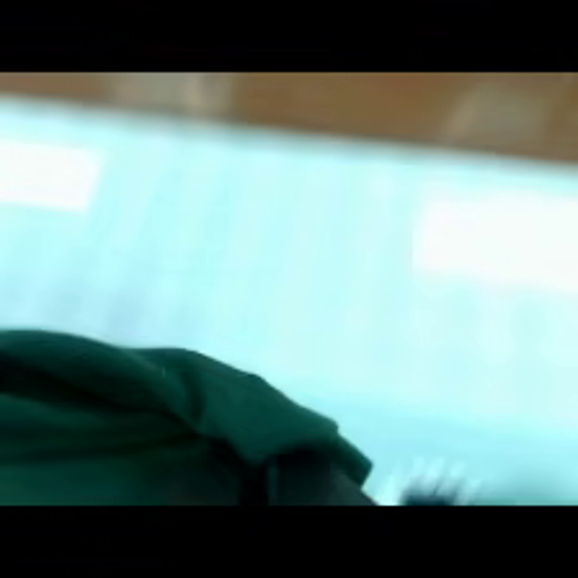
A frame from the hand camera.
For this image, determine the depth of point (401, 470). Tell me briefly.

From the viewpoint of this photo, point (401, 470) is 0.63 metres away.

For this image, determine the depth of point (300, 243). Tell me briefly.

From the viewpoint of this photo, point (300, 243) is 0.78 metres away.

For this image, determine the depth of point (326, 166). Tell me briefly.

From the viewpoint of this photo, point (326, 166) is 0.83 metres away.

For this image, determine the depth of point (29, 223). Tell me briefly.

From the viewpoint of this photo, point (29, 223) is 0.81 metres away.

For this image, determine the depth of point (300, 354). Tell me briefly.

From the viewpoint of this photo, point (300, 354) is 0.70 metres away.

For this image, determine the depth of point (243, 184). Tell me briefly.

From the viewpoint of this photo, point (243, 184) is 0.83 metres away.

